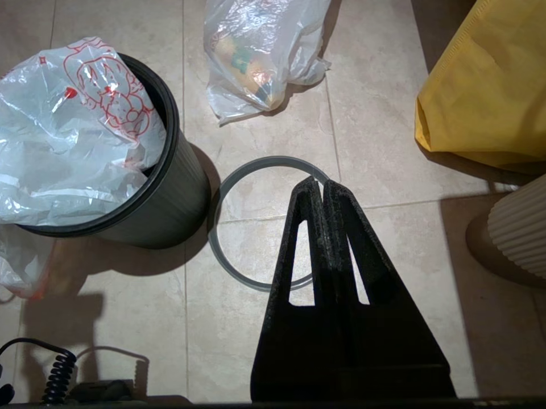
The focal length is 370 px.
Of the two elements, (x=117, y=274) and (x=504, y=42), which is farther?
(x=117, y=274)

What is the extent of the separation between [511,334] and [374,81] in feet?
1.732

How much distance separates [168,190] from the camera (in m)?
0.504

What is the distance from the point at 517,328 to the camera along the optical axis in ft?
1.915

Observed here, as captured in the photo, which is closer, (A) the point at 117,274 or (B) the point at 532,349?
(B) the point at 532,349

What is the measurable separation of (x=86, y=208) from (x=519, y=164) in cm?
68.4

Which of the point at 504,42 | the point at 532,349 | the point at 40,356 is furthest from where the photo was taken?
the point at 40,356

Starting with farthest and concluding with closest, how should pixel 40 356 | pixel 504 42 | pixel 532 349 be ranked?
pixel 40 356
pixel 532 349
pixel 504 42

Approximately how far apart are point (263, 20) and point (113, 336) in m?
0.642

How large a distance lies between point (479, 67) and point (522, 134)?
116 millimetres

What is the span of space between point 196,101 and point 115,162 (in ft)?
1.121

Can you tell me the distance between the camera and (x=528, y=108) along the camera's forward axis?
48.5 centimetres

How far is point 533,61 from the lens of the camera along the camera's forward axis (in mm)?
440

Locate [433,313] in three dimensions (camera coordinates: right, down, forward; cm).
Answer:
(27.4, 18.7, 60.6)

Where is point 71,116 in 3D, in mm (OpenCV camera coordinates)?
(-267, -117, 502)

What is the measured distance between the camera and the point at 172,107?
48.1cm

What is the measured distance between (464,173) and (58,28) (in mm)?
907

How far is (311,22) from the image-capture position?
67.0cm

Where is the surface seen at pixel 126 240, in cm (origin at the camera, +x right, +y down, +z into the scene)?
(-22.1, 5.5, 56.8)

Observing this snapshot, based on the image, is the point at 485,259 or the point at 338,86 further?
the point at 338,86

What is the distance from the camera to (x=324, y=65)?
725 mm

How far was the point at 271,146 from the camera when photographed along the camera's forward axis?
2.368 ft

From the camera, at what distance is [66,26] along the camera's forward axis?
829 millimetres
